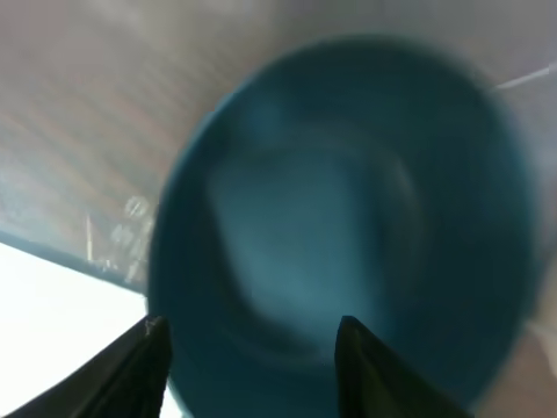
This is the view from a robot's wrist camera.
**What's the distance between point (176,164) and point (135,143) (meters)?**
0.022 meters

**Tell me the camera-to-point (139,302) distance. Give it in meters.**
0.179 meters

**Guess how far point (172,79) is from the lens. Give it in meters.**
0.175 meters

